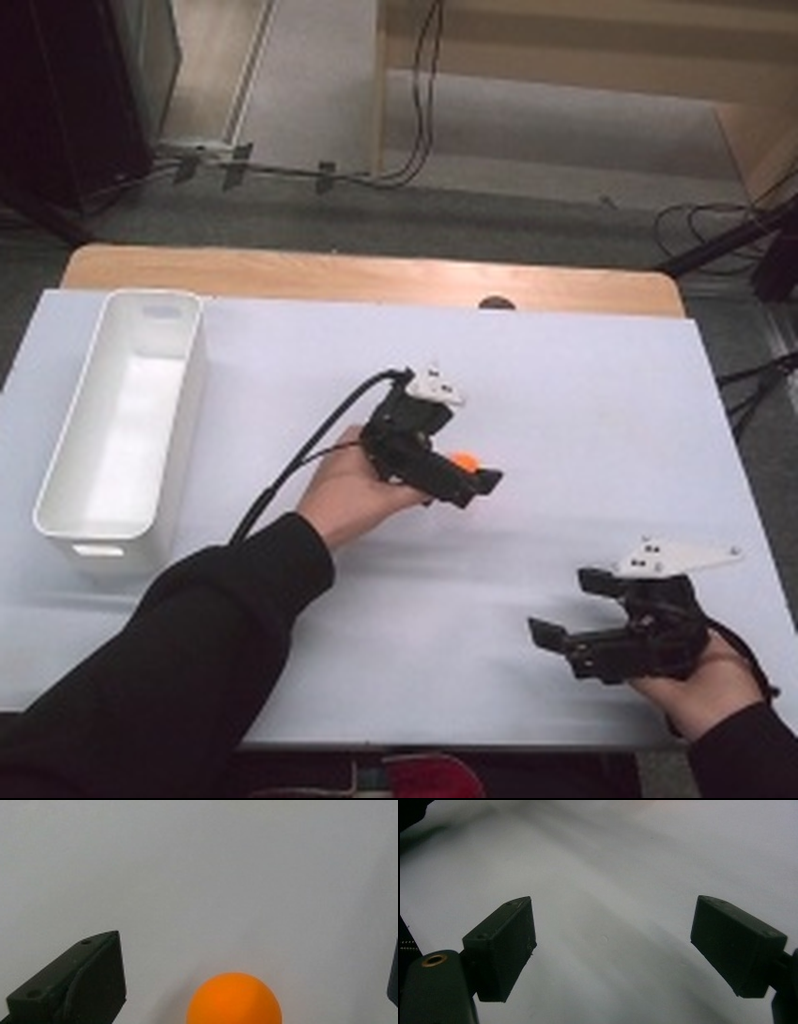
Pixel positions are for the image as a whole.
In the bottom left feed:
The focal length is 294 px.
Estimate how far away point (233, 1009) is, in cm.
11.1
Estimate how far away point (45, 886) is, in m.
0.173
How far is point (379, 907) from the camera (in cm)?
20.2
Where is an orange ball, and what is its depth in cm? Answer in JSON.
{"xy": [233, 1021], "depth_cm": 11.0}
